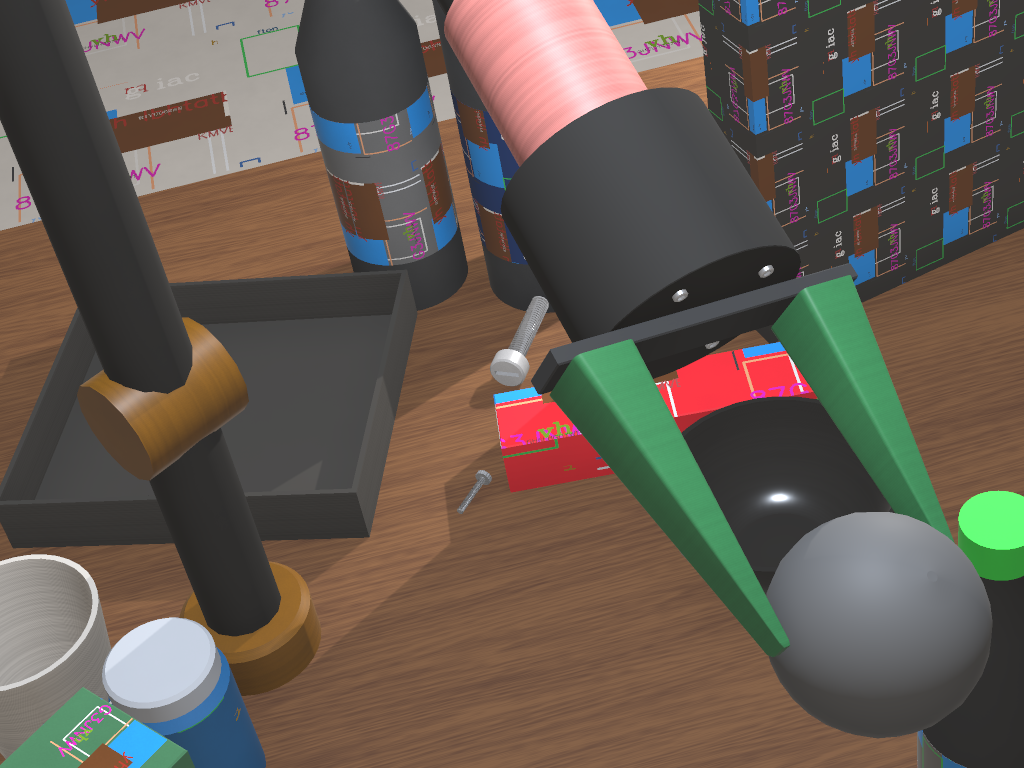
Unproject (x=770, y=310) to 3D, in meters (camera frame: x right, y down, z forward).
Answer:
(0.084, -0.024, 0.578)

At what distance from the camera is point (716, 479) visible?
3.256 feet

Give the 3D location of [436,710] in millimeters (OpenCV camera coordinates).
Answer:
(-39, 170, 929)

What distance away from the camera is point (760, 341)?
110.5cm

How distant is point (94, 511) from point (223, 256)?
0.909ft

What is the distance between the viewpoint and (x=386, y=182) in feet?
3.64

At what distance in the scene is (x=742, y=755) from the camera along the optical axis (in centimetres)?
87.9

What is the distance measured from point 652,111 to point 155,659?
424mm

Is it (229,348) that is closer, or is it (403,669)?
(403,669)

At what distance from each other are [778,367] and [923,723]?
529 mm

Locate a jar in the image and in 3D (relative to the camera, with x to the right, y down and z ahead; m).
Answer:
(183, 692), at (-0.154, 0.144, 0.835)

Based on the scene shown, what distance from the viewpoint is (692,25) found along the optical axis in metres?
2.56

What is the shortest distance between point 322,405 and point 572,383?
0.60m

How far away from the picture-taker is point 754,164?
1.01 metres

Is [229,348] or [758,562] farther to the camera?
[229,348]

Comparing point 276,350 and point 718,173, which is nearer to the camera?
point 718,173

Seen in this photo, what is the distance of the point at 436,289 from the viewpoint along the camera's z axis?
3.851ft

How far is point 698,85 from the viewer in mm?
1329
